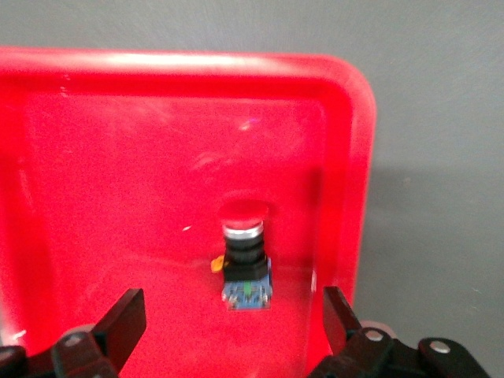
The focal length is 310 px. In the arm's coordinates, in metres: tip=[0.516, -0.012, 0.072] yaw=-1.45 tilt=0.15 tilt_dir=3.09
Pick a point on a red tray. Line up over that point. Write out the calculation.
Red tray: pixel (127, 147)
Spot straight below the gripper: (241, 261)
Gap right in the picture ≈ -0.085 m
Gap up in the picture ≈ 0.080 m
Picture right, in the arm's axes = (cos(yaw), sin(yaw)) = (cos(-1.45), sin(-1.45)) = (0.121, -0.993)
Picture up, in the arm's axes = (-sin(yaw), cos(yaw)) = (0.993, 0.121)
Move = gap right × picture right + gap up × picture up = -0.085 × (0.121, -0.993) + 0.080 × (0.993, 0.121) = (0.069, 0.094) m
New position = tip + move = (0.516, -0.012) + (0.069, 0.094) = (0.585, 0.082) m
Length of the move = √(0.069² + 0.094²) = 0.117 m
Lined up before moving (within 0.02 m)? 0.117 ≥ 0.02, so no
